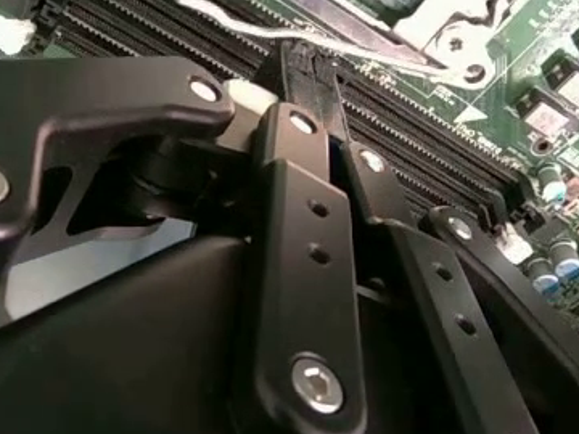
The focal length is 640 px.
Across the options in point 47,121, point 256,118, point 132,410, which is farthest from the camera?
point 256,118

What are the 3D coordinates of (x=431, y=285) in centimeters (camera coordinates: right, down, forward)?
(2.2, 1.1, 10.1)

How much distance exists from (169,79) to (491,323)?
7.3cm

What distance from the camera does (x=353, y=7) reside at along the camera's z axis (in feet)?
0.512

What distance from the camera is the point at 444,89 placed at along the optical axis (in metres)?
0.176

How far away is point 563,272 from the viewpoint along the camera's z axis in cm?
20.7

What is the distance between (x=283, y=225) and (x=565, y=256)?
0.470 ft

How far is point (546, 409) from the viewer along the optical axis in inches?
4.26

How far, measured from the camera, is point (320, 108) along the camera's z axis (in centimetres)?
14.3

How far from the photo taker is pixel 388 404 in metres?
0.084

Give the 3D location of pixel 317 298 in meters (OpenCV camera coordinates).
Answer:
(0.003, 0.010, 0.082)

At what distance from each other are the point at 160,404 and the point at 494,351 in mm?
53

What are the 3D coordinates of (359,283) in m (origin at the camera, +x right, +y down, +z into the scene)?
(0.012, 0.011, 0.111)

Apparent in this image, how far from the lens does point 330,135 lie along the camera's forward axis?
13.7 centimetres

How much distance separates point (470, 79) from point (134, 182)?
101 millimetres

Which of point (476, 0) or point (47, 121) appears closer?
point (47, 121)

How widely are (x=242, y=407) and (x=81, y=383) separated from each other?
0.017 m

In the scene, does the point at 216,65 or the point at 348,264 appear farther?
the point at 216,65

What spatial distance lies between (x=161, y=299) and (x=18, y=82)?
3.9cm

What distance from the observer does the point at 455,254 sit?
123mm

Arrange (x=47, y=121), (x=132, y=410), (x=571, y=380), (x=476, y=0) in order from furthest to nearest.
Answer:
(x=476, y=0) → (x=571, y=380) → (x=47, y=121) → (x=132, y=410)

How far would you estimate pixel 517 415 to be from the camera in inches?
3.34
